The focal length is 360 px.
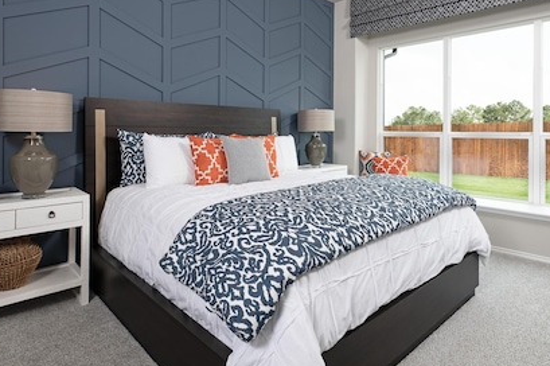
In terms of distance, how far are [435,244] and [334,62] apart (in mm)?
3155

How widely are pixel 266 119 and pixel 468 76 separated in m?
2.24

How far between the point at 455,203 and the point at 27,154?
8.44 ft

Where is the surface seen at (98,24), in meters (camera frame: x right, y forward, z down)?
(-1.31, 2.56, -1.19)

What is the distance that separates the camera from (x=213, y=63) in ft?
10.7

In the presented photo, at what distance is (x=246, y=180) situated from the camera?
2558mm

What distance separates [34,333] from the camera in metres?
2.05

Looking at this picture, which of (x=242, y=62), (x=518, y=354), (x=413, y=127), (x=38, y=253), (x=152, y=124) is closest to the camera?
(x=518, y=354)

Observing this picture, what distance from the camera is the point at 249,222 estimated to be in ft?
4.64

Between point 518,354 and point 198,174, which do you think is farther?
point 198,174

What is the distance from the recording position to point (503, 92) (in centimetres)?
349

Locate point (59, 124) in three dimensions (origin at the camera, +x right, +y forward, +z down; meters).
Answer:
(-1.29, 2.14, -0.36)

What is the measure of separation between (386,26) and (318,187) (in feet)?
8.82

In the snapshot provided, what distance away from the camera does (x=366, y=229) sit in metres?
1.53

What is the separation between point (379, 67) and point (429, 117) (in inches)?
35.1

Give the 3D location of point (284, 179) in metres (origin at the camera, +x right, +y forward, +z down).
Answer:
(0.07, 2.73, -0.04)

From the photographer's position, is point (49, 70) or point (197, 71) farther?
point (197, 71)

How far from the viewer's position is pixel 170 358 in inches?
64.2

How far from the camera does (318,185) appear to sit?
7.26 feet

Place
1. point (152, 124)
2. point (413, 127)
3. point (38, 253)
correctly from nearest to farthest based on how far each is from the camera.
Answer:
point (38, 253) < point (152, 124) < point (413, 127)

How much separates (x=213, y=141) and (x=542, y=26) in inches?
127

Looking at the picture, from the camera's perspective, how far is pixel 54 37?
7.82ft

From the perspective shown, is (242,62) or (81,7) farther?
(242,62)
